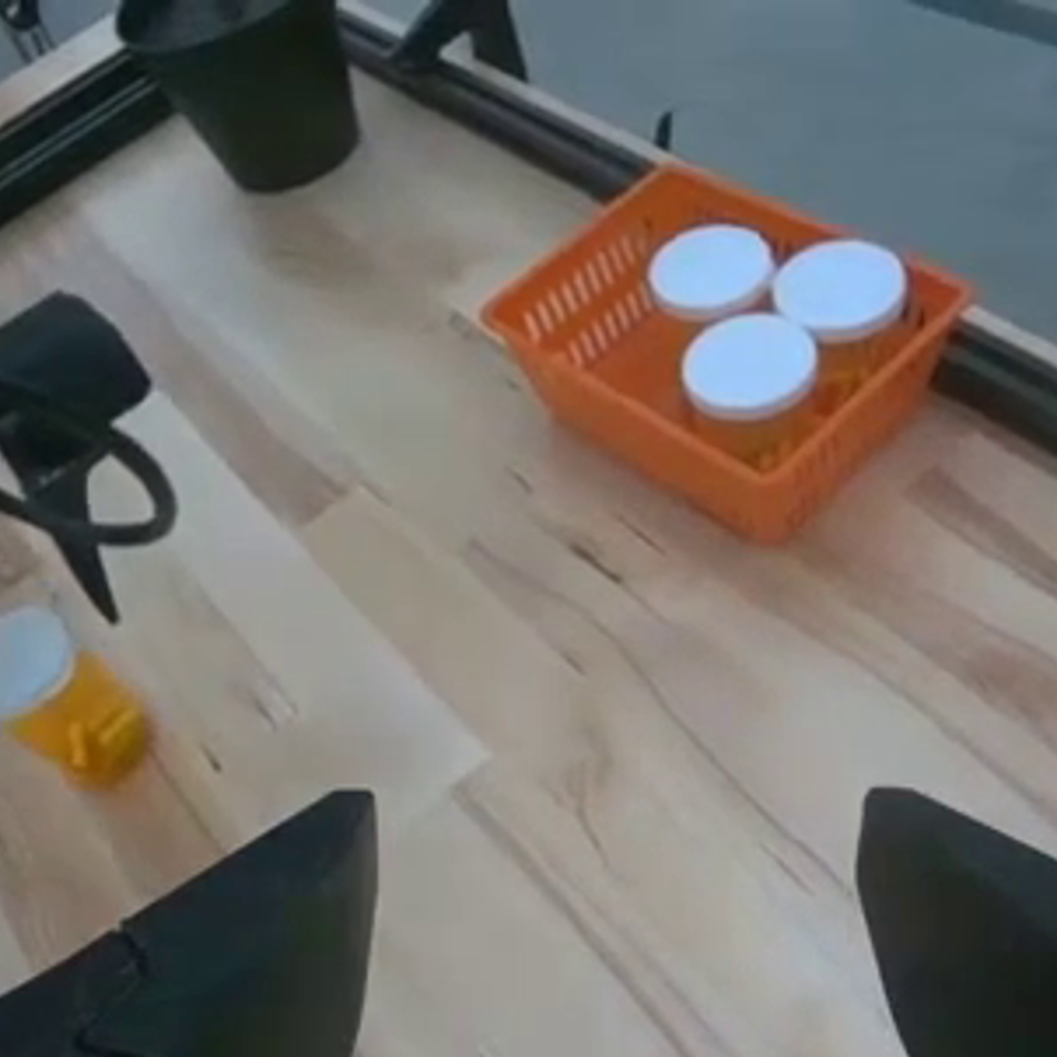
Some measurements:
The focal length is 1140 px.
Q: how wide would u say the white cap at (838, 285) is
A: ~1.7 inches
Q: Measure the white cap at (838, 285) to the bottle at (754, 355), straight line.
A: ~1.6 inches
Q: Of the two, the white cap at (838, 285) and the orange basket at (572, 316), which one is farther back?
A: the orange basket
